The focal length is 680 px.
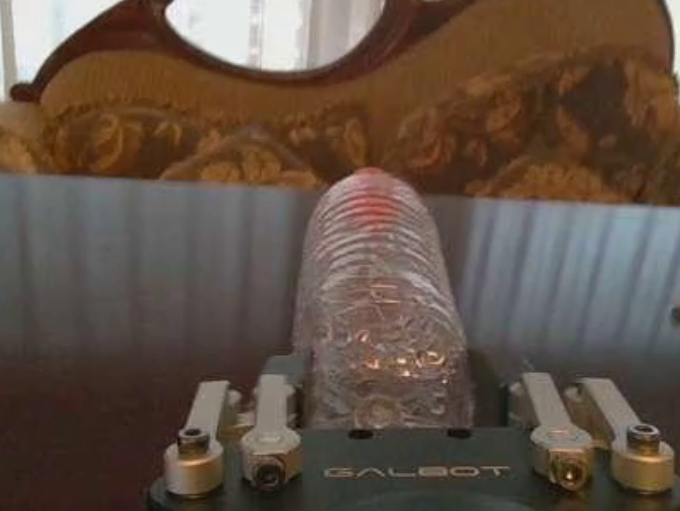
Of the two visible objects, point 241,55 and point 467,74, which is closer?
point 467,74

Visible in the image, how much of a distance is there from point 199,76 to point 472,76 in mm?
646

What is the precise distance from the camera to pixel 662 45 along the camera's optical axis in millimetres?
1673

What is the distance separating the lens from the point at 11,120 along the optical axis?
1.413m

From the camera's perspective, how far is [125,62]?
1.544 m

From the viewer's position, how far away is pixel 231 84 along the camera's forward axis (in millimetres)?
1591

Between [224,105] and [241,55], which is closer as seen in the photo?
[224,105]

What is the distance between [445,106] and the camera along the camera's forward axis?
1.486m

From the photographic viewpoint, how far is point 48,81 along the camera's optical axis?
1.547 m

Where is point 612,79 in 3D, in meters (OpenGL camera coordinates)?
(0.610, 0.395, -1.468)

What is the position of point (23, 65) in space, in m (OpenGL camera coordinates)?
(-0.989, 0.593, -2.082)

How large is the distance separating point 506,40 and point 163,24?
0.825 meters

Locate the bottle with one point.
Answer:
(385, 294)

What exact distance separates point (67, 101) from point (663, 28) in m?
1.481

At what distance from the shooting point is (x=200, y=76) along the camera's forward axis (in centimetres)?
158.4

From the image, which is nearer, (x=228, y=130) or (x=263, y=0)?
(x=228, y=130)

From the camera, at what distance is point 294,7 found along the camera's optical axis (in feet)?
6.987

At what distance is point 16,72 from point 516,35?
1.523 m
